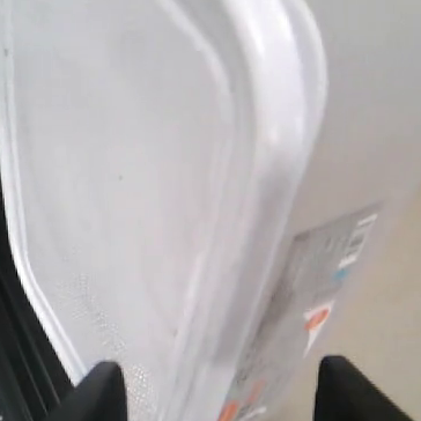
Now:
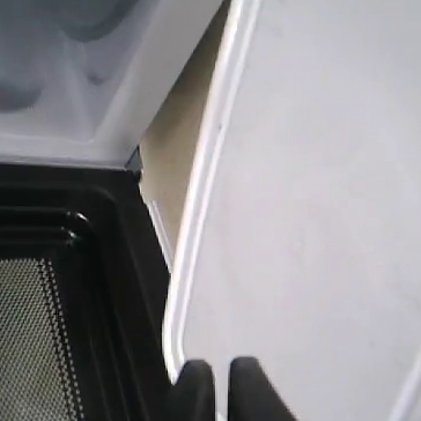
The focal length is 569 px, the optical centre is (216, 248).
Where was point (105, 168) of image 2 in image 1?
out of view
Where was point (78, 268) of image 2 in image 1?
out of view
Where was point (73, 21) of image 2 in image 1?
out of view
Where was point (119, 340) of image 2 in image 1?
out of view
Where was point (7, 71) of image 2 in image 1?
out of view
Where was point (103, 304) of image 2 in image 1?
out of view
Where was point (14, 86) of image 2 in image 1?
out of view
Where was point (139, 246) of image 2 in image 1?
out of view
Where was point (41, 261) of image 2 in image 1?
out of view
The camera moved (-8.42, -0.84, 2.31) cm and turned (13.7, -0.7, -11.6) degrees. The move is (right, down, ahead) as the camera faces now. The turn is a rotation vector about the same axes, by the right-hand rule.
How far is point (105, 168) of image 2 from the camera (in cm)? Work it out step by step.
In image 1: out of view, so can't triangulate
Depth ≈ 37.8 cm
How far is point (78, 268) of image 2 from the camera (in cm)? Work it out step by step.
In image 1: out of view, so can't triangulate
Depth ≈ 33.3 cm
